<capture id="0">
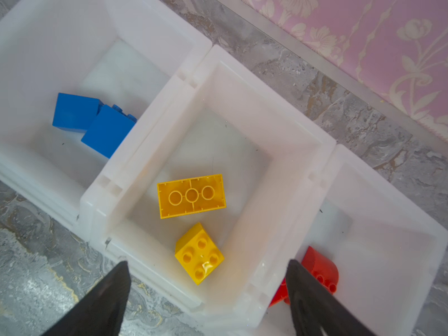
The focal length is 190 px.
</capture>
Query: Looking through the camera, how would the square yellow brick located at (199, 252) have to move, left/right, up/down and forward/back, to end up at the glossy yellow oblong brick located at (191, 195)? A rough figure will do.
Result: 1 centimetre to the left; 4 centimetres up; 2 centimetres forward
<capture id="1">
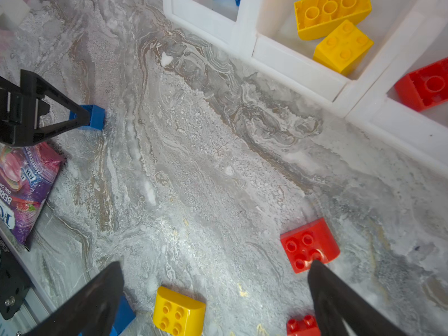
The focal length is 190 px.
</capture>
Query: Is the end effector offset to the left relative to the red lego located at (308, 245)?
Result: yes
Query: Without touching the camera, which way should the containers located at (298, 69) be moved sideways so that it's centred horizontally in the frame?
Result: left
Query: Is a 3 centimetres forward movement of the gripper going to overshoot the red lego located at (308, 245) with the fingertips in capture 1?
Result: no
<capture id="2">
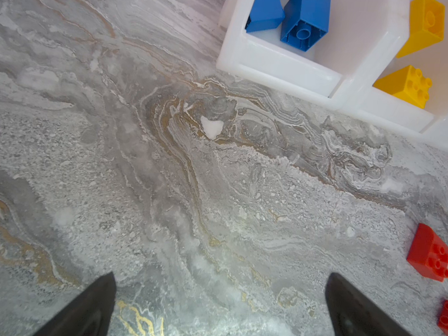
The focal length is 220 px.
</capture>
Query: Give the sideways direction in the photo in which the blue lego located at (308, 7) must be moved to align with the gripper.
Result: left
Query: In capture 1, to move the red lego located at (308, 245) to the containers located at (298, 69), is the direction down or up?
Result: up
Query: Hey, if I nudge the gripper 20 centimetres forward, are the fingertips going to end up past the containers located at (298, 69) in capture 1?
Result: yes
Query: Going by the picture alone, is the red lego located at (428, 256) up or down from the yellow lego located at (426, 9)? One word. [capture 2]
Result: down
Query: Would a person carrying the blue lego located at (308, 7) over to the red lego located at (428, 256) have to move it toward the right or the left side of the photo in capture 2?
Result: right
